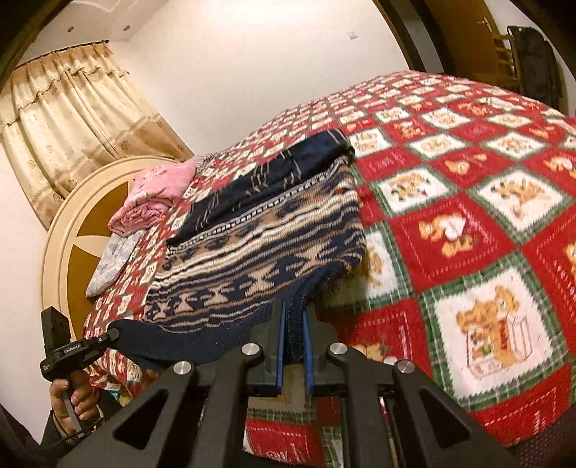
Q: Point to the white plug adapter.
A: I can't see the white plug adapter here.
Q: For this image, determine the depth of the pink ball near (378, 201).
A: There isn't a pink ball in this view.
Q: Find a folded pink garment. Give the pixel, then the depth in cm.
A: (155, 202), 98.2 centimeters
Q: Tell me if the sweater near (259, 245) is beyond 43 centimeters from the camera.
A: no
Q: What's the z-distance of point (329, 368) from the camera?
A: 7.0 centimeters
Q: If I'm looking through this camera, how far away is point (353, 335)?
A: 15.8 centimeters
